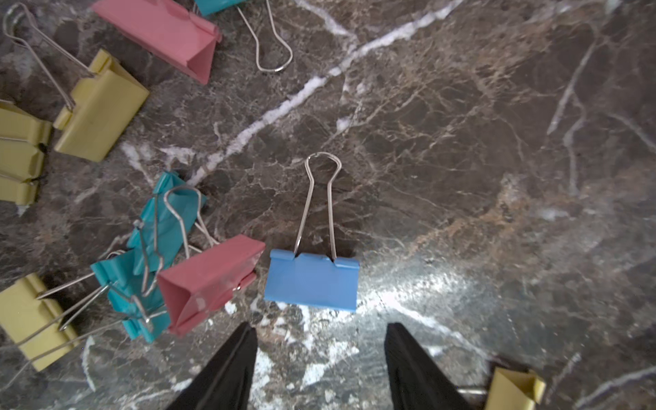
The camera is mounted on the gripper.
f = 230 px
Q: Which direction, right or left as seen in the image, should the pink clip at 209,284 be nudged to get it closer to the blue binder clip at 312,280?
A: right
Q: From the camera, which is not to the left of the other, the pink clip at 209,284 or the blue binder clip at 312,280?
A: the blue binder clip
